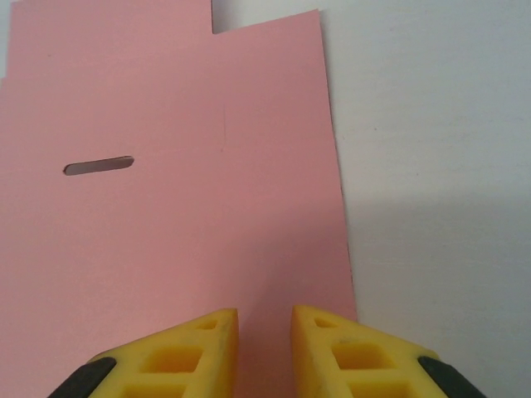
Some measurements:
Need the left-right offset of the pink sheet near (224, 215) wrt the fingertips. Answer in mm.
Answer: 15 millimetres to the left.
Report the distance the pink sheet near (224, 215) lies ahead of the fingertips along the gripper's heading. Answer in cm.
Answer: 2.5 centimetres.
